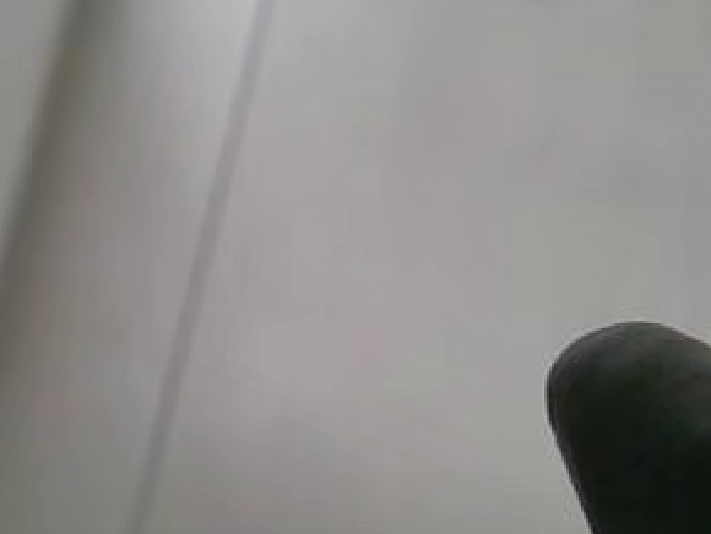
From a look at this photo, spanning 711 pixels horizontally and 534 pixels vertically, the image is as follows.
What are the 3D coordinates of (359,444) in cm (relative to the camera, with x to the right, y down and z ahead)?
(0.2, 11.9, 67.2)

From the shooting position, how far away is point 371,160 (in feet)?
2.347

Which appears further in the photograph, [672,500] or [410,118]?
[410,118]

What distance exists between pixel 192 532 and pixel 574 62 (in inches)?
16.50

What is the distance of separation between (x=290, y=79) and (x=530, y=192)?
185mm

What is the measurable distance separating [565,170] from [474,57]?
10.2 cm

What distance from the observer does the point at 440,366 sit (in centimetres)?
68.6

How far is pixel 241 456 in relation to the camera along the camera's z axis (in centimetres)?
66.7

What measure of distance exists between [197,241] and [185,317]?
5.5cm

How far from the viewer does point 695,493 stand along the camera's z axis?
0.082 metres

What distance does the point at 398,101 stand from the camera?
0.726 metres

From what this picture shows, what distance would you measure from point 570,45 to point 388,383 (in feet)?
0.888

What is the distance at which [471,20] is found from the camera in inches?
29.17

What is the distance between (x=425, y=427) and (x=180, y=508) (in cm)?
17.3

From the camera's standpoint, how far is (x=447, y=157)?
71.8cm

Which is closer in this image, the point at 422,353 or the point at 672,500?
the point at 672,500

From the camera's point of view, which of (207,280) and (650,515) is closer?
(650,515)

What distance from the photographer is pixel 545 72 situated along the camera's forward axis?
28.89 inches

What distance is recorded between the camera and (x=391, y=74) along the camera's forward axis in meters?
0.730

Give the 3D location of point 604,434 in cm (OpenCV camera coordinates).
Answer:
(2.3, 1.6, 9.9)

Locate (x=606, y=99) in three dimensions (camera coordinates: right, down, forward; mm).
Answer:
(170, -115, 731)
